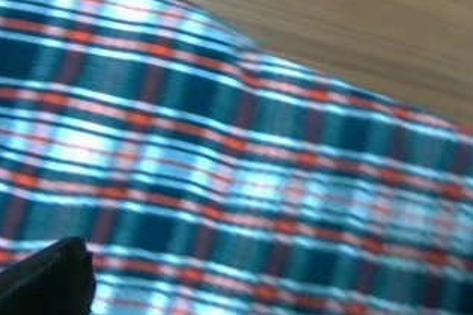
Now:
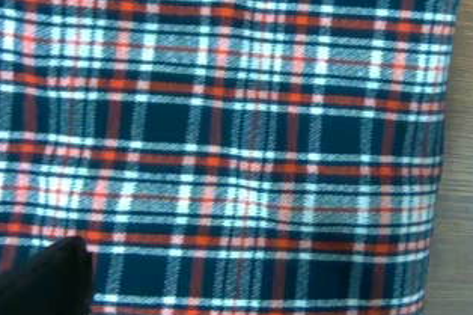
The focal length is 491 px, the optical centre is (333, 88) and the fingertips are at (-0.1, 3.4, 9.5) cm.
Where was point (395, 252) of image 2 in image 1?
out of view
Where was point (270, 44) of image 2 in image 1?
[420, 206]
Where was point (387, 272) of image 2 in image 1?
out of view
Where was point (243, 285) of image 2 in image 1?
out of view
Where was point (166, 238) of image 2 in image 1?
out of view
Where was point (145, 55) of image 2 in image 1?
[312, 202]
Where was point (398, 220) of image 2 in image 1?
out of view
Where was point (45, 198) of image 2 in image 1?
out of view
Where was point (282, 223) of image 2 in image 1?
out of view
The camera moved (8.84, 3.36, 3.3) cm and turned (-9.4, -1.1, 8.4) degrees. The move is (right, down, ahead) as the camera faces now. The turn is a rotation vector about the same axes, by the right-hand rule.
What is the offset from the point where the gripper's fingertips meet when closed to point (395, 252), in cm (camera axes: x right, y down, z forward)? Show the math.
Same point in image 1: out of view, so can't triangulate
Depth by eye ~ 24.5 cm
Right of the camera = (x - centre x) * depth / focal length = (395 - 333) * 24.5 / 491 = 3.1 cm
Down from the camera = (y - centre y) * depth / focal length = (252 - 88) * 24.5 / 491 = 8.2 cm
From the fingertips = (right, down, depth) - fingertips = (3.1, 8.2, 24.5) - (-0.1, 3.4, 9.5) = (3.2, 4.8, 15.0) cm
Would the fingertips close on that exact spot? no
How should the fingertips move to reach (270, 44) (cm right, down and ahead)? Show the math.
Same point in image 1: (420, 206)
Lens distortion: small
With the camera's turn undone = (420, 206) rotated by (9.4, 1.1, -8.4) degrees = (438, 110)
Parallax in x = 438 - 270 = 168 px
Pixels from centre = 438 - 333 = 105 px
Depth = (focal length * move right - pixels from centre * move ahead) / parallax = (491 * 8.84 - 105 * 3.3) / 168 = (4340.44 - 346.5) / 168 = 3993.94 / 168 = 23.8 cm
Right of the camera = (x - centre x) * depth / focal length = (270 - 333) * 23.8 / 491 = -3.1 cm
Down from the camera = (y - centre y) * depth / focal length = (44 - 88) * 23.8 / 491 = -2.1 cm
From the fingertips = (right, down, depth) - fingertips = (-3.1, -2.1, 23.8) - (-0.1, 3.4, 9.5) = (-3.0, -5.5, 14.3) cm
Would the fingertips close on that exact spot? no
